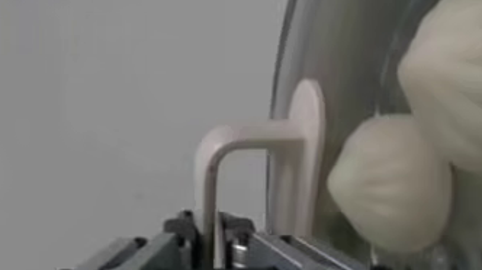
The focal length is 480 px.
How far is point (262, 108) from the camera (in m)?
0.538
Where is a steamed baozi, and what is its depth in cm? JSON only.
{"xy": [389, 182], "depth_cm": 24.2}
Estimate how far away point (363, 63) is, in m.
0.288
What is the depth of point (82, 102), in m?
0.525
